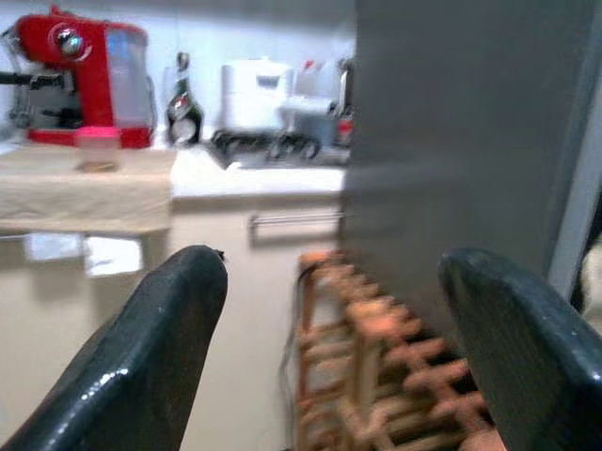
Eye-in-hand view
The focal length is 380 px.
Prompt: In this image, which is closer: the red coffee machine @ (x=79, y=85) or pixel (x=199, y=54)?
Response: That's the red coffee machine @ (x=79, y=85).

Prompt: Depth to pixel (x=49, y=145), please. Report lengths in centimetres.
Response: Estimated at 83.4 cm.

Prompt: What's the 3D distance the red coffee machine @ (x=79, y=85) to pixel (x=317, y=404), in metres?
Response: I'd say 0.870 m.

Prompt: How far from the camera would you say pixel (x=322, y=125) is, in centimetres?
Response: 100.1 cm.

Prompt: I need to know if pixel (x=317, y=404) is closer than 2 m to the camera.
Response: yep

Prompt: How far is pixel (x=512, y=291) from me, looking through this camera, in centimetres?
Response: Roughly 7.1 cm from the viewpoint.

